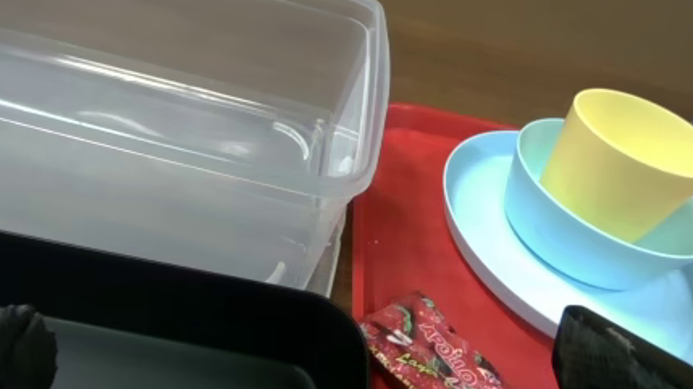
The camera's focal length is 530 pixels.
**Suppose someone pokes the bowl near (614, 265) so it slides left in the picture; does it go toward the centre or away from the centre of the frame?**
toward the centre

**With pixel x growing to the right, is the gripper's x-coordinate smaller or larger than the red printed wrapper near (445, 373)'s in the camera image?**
smaller

